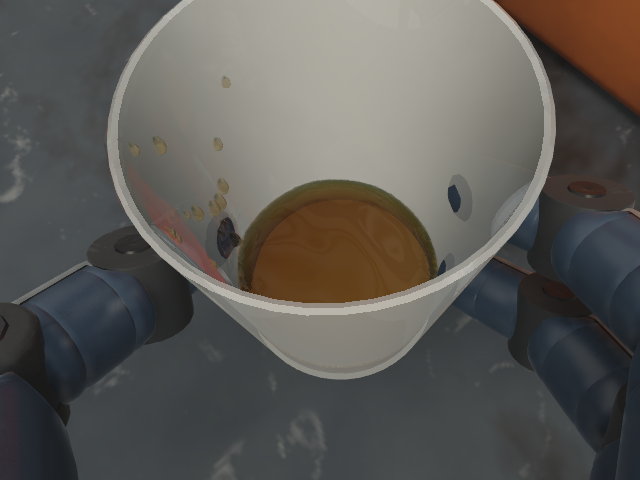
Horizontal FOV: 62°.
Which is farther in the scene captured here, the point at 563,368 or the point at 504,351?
the point at 504,351

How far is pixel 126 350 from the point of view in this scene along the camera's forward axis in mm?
97

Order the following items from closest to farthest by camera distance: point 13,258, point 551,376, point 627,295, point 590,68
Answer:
point 627,295 → point 551,376 → point 13,258 → point 590,68

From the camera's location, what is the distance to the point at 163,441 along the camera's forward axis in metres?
0.165

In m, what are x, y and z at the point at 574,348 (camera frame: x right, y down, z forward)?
(0.046, 0.020, 0.097)

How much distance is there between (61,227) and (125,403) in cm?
6.9

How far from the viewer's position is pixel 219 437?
0.165m

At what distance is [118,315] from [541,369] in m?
0.081

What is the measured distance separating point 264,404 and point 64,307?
93 mm

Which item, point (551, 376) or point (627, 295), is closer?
point (627, 295)

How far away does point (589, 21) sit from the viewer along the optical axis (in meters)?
0.198

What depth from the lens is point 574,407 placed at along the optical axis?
9.4 cm

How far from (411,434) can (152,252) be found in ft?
0.344

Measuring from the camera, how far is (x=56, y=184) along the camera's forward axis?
0.200m

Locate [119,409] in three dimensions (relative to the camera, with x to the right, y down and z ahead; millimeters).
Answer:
(-64, 54, 168)

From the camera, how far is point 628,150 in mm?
206

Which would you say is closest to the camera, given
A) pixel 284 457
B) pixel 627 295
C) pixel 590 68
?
pixel 627 295

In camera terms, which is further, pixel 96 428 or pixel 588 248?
pixel 96 428

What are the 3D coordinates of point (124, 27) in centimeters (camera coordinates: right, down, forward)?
(-8.5, -9.2, 23.0)

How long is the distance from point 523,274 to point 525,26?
15.1 cm

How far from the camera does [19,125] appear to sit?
0.210 m

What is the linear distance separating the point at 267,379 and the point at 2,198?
0.121 m

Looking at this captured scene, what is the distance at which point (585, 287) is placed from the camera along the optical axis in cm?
8.7
